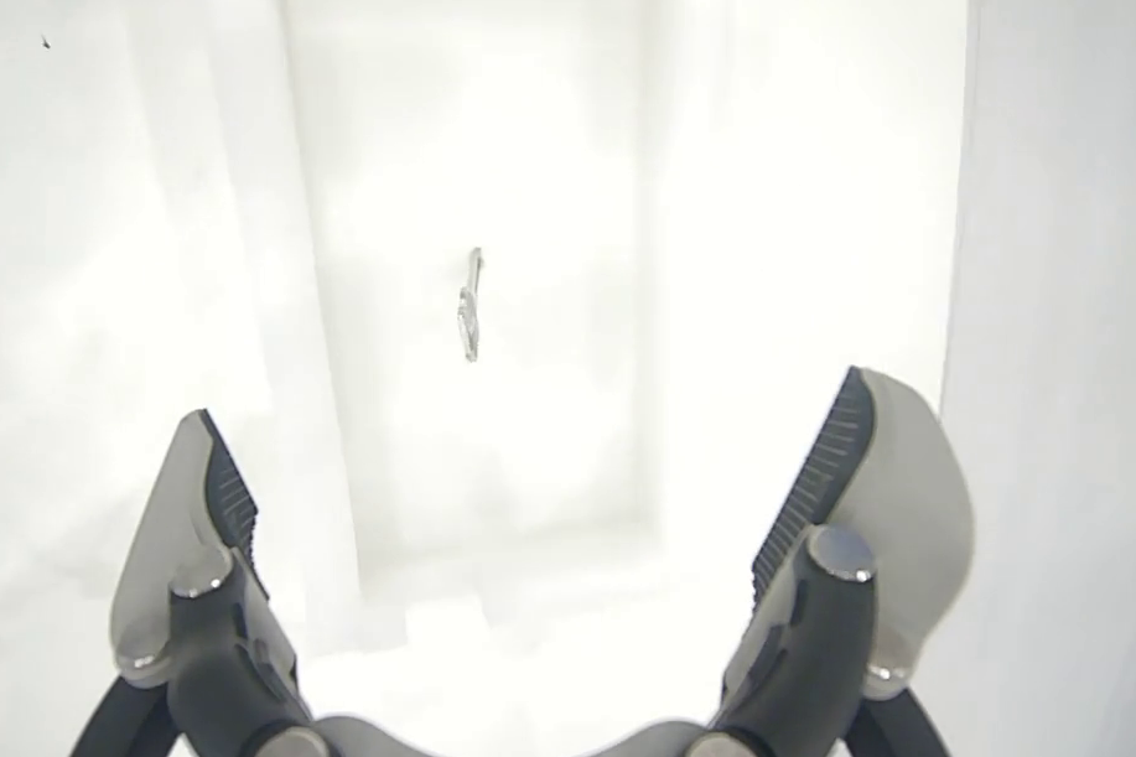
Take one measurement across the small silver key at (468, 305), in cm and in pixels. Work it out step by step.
Physical span ≈ 4.1 cm
Opposite edges: (466, 359), (472, 248)
Apparent span = √((472 − 466)² + (359 − 248)²) = 111 px
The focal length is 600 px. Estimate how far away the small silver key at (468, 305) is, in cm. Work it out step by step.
Distance = focal length × physical span / apparent span = 600 × 4.1 / 111 = 22.2 cm
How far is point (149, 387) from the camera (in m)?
0.21
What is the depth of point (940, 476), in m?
0.09
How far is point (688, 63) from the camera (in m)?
0.21
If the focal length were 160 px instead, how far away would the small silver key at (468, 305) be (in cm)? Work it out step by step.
Distance = focal length × physical span / apparent span = 160 × 4.1 / 111 = 5.9 cm
